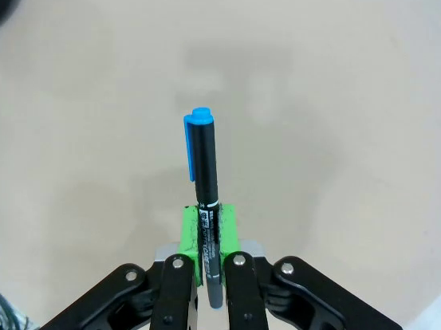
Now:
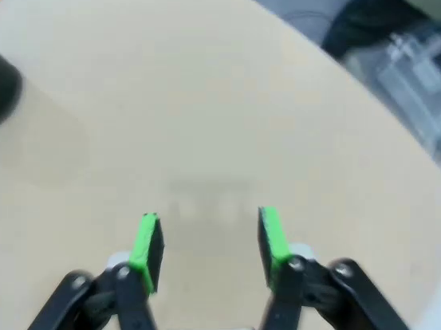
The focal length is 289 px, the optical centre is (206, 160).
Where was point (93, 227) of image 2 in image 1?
[121, 142]
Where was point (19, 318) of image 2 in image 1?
[39, 243]
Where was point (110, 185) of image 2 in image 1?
[142, 91]
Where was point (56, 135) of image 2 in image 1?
[73, 30]
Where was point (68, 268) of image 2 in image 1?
[91, 189]
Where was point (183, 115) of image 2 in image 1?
[240, 7]
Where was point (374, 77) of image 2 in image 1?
out of view
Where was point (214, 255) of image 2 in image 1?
[263, 181]
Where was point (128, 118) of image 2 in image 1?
[167, 7]
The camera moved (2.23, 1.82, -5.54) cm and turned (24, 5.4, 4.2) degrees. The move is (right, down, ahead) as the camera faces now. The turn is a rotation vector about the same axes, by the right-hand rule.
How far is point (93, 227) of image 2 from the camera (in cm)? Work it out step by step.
Same point in image 1: (121, 142)
Lens distortion: too large to triangulate
Depth ~ 25.8 cm
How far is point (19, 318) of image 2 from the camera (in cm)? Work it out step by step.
Same point in image 1: (39, 243)
Lens distortion: too large to triangulate
Depth ~ 23.4 cm
